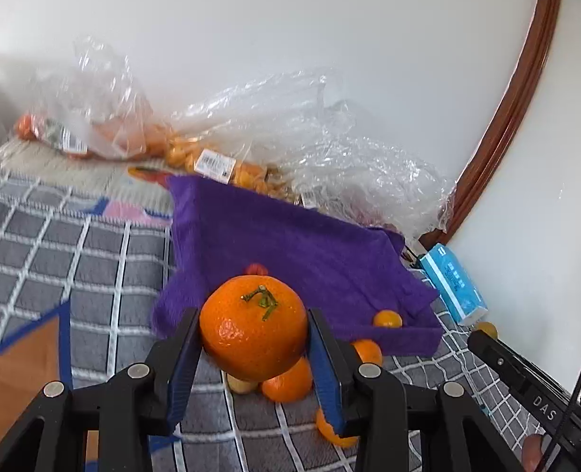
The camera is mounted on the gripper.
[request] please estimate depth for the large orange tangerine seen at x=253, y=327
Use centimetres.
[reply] 9.5 centimetres
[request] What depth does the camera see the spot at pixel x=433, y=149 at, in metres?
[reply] 0.635 metres
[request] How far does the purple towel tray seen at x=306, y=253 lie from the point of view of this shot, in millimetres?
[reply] 384 millimetres
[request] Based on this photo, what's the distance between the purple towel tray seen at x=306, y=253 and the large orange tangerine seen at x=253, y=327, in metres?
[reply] 0.291 metres
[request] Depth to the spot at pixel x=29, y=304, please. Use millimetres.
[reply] 142 millimetres
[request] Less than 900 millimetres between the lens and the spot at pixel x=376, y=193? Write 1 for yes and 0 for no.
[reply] 1
